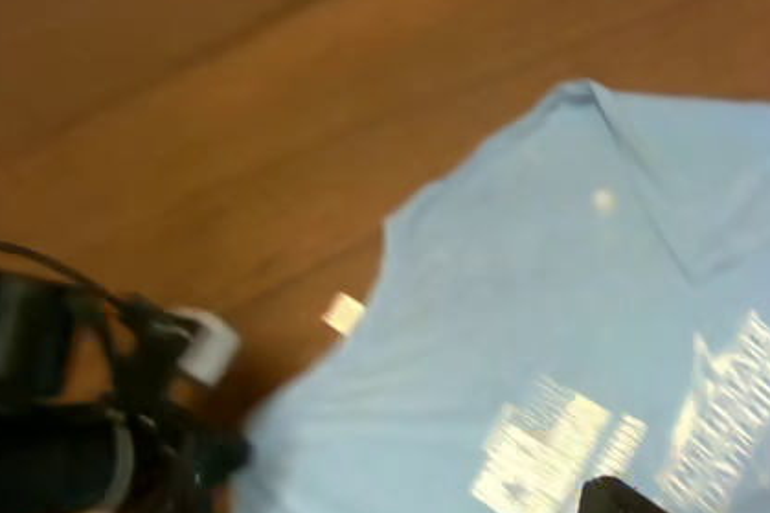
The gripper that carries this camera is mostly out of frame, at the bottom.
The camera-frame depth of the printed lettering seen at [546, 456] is fifteen inches.
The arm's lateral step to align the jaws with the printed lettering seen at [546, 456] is four inches right.
